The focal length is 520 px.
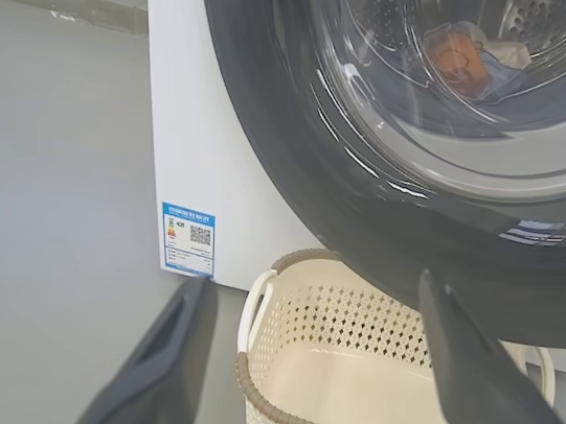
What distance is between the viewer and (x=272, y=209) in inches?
21.65

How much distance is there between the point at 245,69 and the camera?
1.411ft

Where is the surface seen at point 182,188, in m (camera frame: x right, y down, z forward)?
(-0.107, -0.025, 0.565)

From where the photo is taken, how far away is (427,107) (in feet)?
1.50

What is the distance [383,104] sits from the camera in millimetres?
451

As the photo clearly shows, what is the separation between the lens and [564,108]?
42.4cm

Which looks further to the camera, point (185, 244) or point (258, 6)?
point (185, 244)

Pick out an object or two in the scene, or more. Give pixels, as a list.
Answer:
- clothes (462, 59)

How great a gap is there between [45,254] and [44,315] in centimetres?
10.1

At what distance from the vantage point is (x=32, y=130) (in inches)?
34.06

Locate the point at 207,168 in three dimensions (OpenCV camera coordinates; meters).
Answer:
(-0.077, -0.045, 0.540)

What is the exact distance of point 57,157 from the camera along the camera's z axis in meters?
0.83

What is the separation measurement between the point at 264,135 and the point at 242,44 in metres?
0.08

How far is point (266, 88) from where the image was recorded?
436mm

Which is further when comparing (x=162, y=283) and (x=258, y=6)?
(x=162, y=283)

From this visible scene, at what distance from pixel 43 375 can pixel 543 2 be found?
595 millimetres

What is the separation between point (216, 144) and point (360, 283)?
21.5 cm
